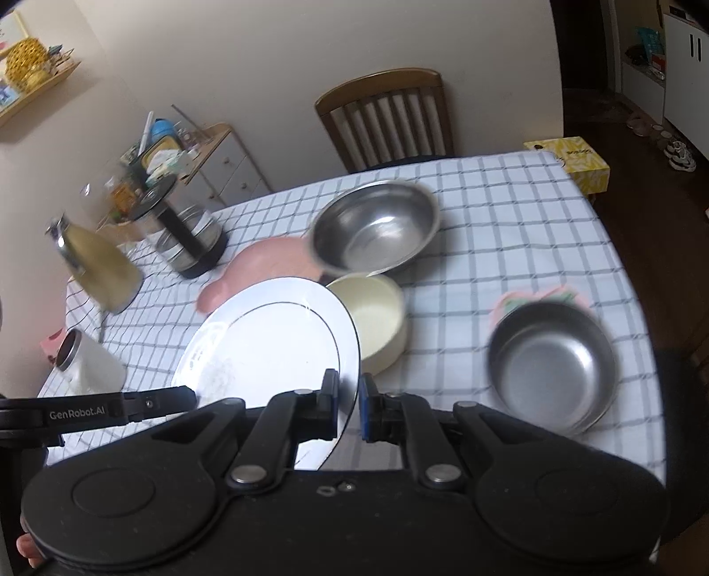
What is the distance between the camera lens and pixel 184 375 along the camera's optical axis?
20.2 cm

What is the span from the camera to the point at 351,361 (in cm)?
15.7

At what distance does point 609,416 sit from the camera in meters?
0.228

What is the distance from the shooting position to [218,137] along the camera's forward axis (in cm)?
110.6

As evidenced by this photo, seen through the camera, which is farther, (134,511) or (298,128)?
(298,128)

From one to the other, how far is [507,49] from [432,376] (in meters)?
1.081

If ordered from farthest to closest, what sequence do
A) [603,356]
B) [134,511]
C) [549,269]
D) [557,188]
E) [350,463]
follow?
[557,188], [549,269], [350,463], [603,356], [134,511]

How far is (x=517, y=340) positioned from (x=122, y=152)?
141.6cm

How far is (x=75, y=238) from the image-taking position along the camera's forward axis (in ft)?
1.710

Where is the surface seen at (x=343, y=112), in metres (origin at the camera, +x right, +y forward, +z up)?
(-0.019, 1.037, 0.670)

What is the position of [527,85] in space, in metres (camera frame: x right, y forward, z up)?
(0.619, 0.833, 0.748)

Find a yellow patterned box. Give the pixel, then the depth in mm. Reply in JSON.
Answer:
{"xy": [572, 162], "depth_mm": 869}

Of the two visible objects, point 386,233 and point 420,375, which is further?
point 386,233

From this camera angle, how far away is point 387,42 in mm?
819

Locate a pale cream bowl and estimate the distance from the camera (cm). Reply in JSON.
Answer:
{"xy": [377, 319], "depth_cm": 39.4}

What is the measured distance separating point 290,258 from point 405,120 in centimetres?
85.2

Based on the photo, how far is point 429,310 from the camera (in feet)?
1.234

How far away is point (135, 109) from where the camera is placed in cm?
100.9

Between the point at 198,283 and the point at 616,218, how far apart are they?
1624 mm
